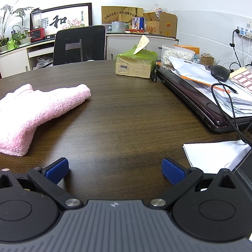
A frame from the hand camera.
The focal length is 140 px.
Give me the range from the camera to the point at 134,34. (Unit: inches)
Approx. 49.9 in
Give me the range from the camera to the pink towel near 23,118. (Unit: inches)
Approx. 6.3 in
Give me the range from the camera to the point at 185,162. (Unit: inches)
Approx. 6.2 in
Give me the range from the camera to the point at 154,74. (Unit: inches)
Approx. 14.0 in
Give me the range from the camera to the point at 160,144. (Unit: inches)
Approx. 7.0 in
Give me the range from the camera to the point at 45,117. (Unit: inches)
Approx. 6.8 in
